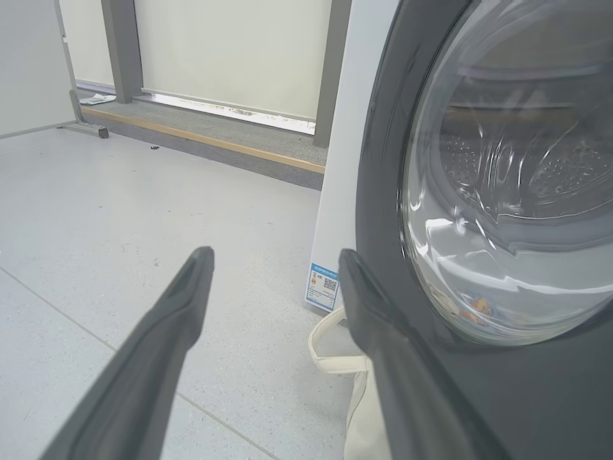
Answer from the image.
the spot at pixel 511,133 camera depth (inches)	17.6
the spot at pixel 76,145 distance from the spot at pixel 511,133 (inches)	76.5
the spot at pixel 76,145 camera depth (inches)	62.8
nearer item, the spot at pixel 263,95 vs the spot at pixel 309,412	spot at pixel 309,412
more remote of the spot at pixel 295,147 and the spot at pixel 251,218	spot at pixel 295,147
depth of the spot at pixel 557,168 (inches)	17.5
